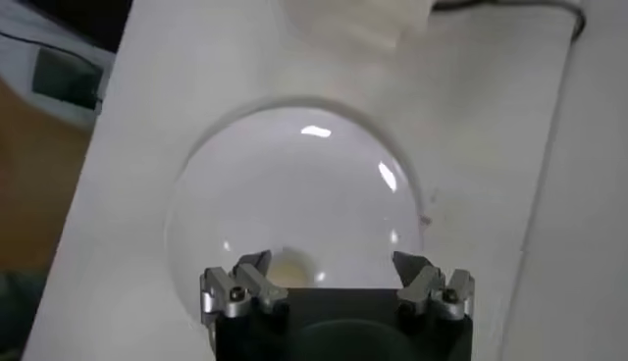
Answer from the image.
Q: Report the depth value at the plate seen at 295,185. Tell me briefly.
A: Estimated at 415 millimeters.
Q: From this vantage point, how far off is the surface at 204,264? Tell me briefly.
A: 403 millimeters or so.
Q: The surface at 140,31 — depth? Tell me briefly.
A: 404 millimeters, roughly.
Q: Give me the range from the camera to the surface at 585,129. Answer in a sentence.
A: The camera is 414 millimeters from the surface at 585,129.
Q: Work out whether the surface at 129,173 or the surface at 537,113 is the more distant one. Answer in a sentence.
A: My answer is the surface at 537,113.
Q: Say whether the surface at 488,185 is located less than 200 millimeters from the camera that shot this. Reply YES or NO.
A: NO
